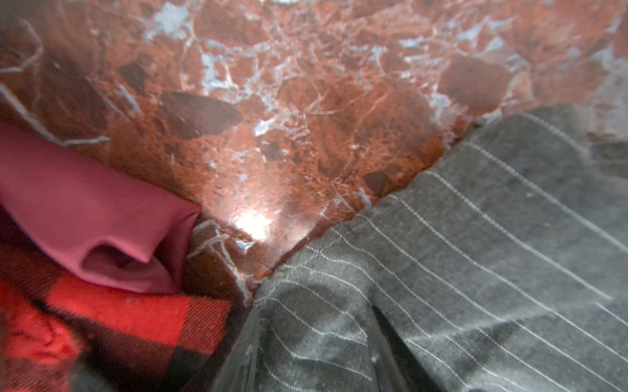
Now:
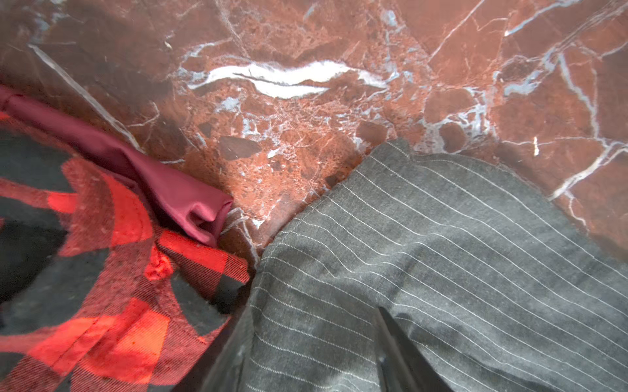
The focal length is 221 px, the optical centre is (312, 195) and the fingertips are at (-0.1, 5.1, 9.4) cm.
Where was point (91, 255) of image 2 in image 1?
out of view
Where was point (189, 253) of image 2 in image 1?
[110, 318]
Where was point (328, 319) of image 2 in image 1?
out of view
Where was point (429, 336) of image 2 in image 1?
out of view
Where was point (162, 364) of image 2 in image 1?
out of view
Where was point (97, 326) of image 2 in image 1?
out of view
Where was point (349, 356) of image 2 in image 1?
out of view
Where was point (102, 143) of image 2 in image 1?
out of view
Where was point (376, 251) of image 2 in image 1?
[455, 324]
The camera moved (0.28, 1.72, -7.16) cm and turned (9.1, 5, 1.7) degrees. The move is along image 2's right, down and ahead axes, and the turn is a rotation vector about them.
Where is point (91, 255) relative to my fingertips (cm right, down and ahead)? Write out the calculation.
In image 1: out of view, so can't triangulate
Estimated depth ≈ 8.9 cm
Right of the camera = (x - centre x) × depth / focal length = (91 - 312) × 8.9 / 221 = -8.9 cm
Down from the camera = (y - centre y) × depth / focal length = (255 - 195) × 8.9 / 221 = 2.4 cm
From the fingertips = (right, down, depth) - fingertips = (-8.9, 2.4, 8.9) - (-0.1, 5.1, 9.4) = (-8.8, -2.7, -0.5) cm
If I closed now, would that point be between the fingertips? no
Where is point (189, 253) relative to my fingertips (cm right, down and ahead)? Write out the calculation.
In image 1: (110, 318)
Lens distortion: small
With the camera's turn undone = (110, 318) rotated by (-9.1, -5, -1.7) degrees = (48, 393)
Parallax in x = 48 - 189 = -141 px
Pixels from centre = 48 - 312 = -264 px
Depth = (focal length × move right - pixels from centre × move ahead) / parallax = (221 × 0.28 - (-264) × (-7.16)) / (-141) = (61.88 - 1890.24) / (-141) = -1828.36 / (-141) = 13.0 cm
Right of the camera ≈ -7.2 cm
Down from the camera ≈ 3.2 cm
From the fingertips = (right, down, depth) - fingertips = (-7.2, 3.2, 13.0) - (-0.1, 5.1, 9.4) = (-7.1, -1.9, 3.6) cm
If I closed now, would that point be between the fingertips? no
